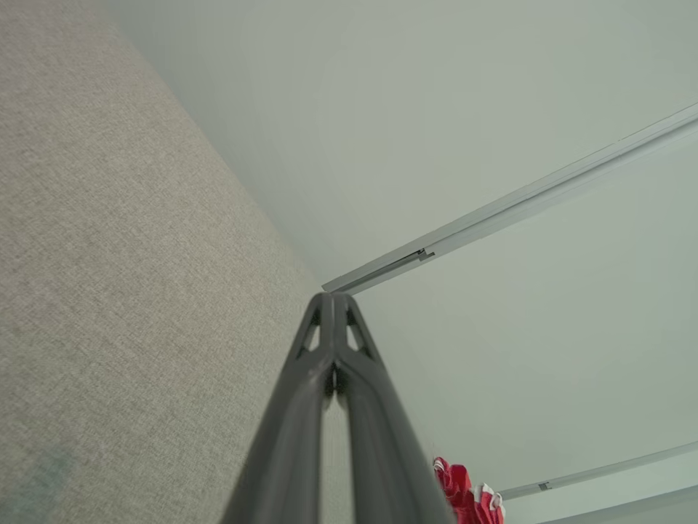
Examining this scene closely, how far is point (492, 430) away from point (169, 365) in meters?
1.113

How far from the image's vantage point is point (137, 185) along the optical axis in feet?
0.784

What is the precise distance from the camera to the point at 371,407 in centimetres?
6.6

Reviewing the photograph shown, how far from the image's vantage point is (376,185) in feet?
2.231

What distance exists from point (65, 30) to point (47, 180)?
0.157 m

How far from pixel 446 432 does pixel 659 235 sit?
29.16 inches

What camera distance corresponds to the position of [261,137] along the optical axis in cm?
63.1

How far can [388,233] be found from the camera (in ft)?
2.422

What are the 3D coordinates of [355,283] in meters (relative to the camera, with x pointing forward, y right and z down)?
(0.819, 0.013, 0.050)

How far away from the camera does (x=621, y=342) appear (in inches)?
34.39

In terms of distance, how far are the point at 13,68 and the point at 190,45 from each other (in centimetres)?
42.5

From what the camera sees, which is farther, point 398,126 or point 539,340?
point 539,340

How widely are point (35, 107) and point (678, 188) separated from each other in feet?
3.045

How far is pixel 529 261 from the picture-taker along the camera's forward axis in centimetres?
77.3

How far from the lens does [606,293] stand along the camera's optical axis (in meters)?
0.802

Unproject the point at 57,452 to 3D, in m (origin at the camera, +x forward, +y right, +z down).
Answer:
(0.139, -0.118, 0.077)

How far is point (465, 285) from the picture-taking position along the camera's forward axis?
0.814 meters

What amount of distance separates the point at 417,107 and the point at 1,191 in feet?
1.869

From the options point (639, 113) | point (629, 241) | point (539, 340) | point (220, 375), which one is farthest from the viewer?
point (539, 340)

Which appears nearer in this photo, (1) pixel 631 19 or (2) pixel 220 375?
(2) pixel 220 375

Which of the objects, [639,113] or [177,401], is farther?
[639,113]

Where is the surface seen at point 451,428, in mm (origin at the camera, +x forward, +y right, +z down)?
(1080, 302, 494)

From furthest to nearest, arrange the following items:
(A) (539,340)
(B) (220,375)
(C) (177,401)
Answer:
(A) (539,340) → (B) (220,375) → (C) (177,401)
